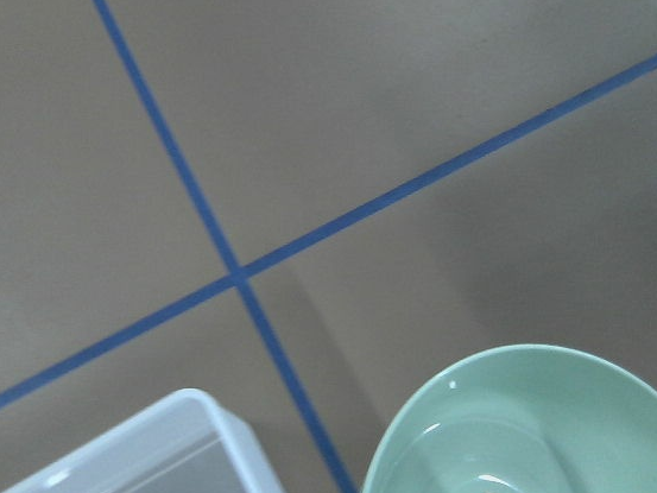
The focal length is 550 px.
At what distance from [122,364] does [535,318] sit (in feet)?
0.926

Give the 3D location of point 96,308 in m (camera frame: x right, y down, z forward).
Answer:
(-0.167, 0.044, 0.394)

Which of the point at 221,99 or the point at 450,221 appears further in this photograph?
the point at 221,99

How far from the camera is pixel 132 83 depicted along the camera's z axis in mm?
455

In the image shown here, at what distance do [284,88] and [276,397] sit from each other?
0.786 ft

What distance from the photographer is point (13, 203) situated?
0.427 meters

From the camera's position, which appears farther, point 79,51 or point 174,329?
point 79,51

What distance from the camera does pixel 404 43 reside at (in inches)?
17.65

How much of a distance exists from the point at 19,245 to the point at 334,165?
0.246 meters

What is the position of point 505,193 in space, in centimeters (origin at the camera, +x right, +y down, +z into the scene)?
(12.7, -3.8, 40.0)

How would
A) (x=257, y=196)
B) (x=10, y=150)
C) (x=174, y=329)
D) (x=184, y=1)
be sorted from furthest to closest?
(x=184, y=1) > (x=10, y=150) > (x=257, y=196) > (x=174, y=329)

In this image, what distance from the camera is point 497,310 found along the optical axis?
373 millimetres

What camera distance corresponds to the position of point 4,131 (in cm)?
45.0

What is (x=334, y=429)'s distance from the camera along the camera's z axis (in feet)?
1.166

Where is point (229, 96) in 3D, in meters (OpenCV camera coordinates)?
(-0.079, -0.120, 0.444)

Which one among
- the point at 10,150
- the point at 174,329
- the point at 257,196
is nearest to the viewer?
the point at 174,329

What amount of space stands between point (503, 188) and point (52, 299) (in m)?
0.336

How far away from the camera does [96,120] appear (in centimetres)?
44.6

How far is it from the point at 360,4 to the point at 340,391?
0.315 metres

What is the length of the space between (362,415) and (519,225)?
17.1 centimetres

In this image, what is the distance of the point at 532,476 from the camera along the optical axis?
0.729 feet

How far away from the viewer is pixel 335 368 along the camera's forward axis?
0.368 m
